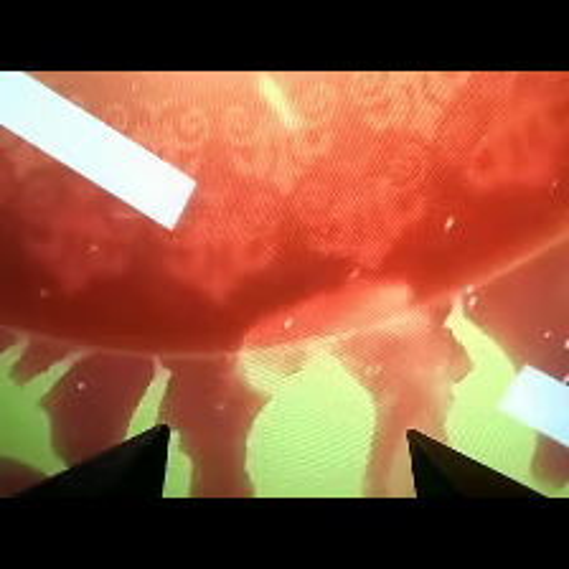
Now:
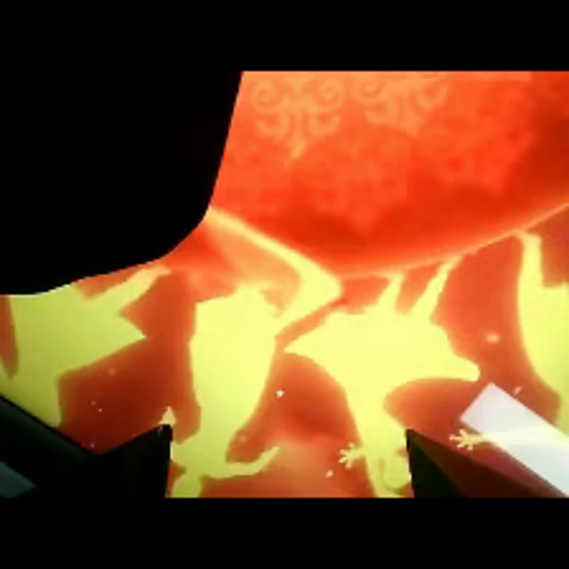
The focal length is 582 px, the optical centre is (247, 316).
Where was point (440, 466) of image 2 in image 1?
on the gripper
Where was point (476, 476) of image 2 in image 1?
on the gripper
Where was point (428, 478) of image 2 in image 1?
on the gripper
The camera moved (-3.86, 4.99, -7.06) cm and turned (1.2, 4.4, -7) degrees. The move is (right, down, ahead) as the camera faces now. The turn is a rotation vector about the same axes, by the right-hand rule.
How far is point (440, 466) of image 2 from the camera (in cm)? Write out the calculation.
In image 1: it moves with the camera, so can't triangulate
Depth by eye ≈ 16.0 cm
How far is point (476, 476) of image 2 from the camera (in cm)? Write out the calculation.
In image 1: it moves with the camera, so can't triangulate
Depth by eye ≈ 14.9 cm
